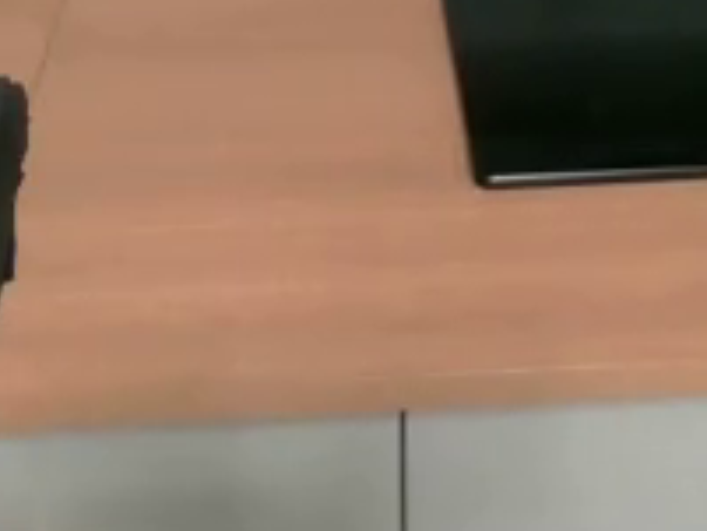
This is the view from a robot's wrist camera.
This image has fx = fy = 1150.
What's the range from the camera to the spot at pixel 51,318 in cm? Answer: 39.8 cm
How far does the spot at pixel 455,346 lie from the point of view of this shot in cm? Answer: 39.3 cm
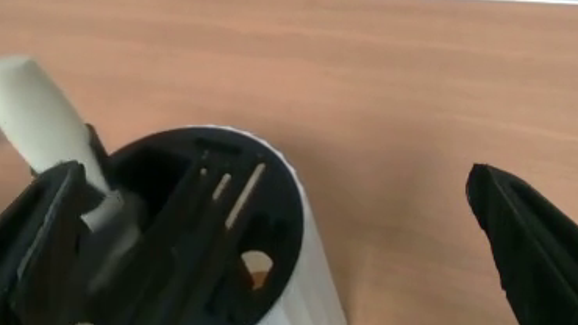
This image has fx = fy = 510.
What's the range from the camera to the spot at pixel 394,169 in cm? Answer: 49.6 cm
How far does the spot at pixel 525,30 lie from the point of view of this shot in cm? Answer: 59.1 cm
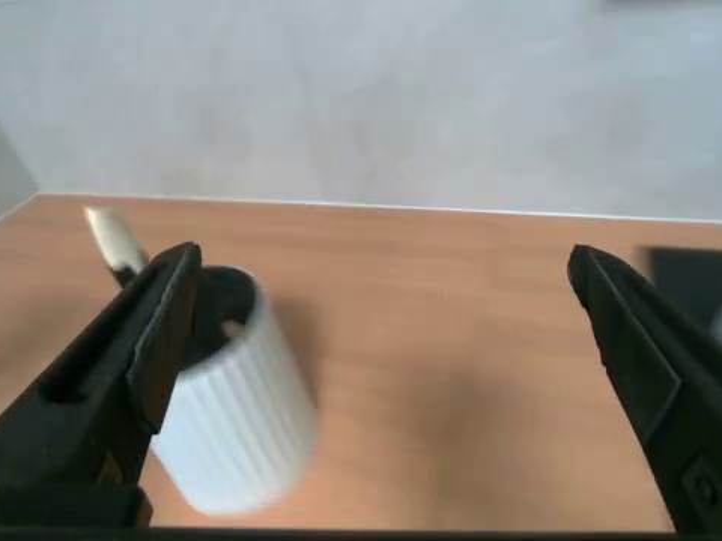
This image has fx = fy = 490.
What's the range from the camera to the spot at pixel 664,417 in cm? Answer: 8.5 cm
How far does the spot at pixel 3,63 lie from the point of view of this shot in cm? Answer: 96.3 cm
